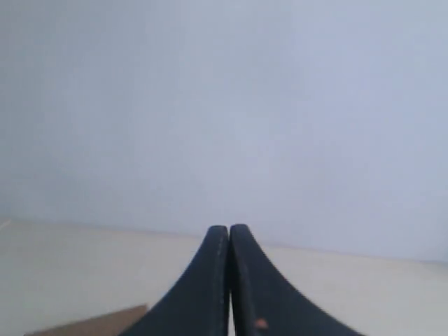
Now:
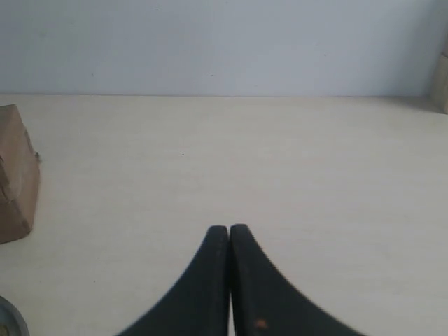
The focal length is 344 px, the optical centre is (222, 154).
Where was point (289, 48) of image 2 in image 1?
[373, 220]
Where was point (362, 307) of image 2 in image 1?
out of view
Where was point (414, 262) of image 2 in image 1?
out of view
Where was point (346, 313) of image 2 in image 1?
out of view
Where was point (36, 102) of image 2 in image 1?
[152, 245]
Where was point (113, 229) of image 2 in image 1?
out of view
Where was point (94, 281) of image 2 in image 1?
out of view
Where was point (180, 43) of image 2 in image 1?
[272, 208]
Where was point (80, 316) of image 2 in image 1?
out of view
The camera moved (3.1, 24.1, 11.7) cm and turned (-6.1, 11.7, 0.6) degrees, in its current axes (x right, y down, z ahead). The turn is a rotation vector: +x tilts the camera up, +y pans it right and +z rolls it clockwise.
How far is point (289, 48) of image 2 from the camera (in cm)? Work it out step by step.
Same point in image 1: (373, 220)
Lens distortion: small
Without the rotation = (373, 220) rotated by (6.1, -11.7, -0.6) degrees = (294, 178)
Parallax in y = 178 - 48 = 130 px
Pixels from centre = 178 - 154 = 24 px
Depth = (focal length * move down - pixels from centre * move ahead) / parallax = (344 * 24.1 - 24 * 11.7) / 130 = (8290.4 - 280.8) / 130 = 8009.6 / 130 = 61.6 cm
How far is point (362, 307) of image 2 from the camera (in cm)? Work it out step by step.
Same point in image 1: out of view, so can't triangulate
Depth by eye ~ 29.7 cm
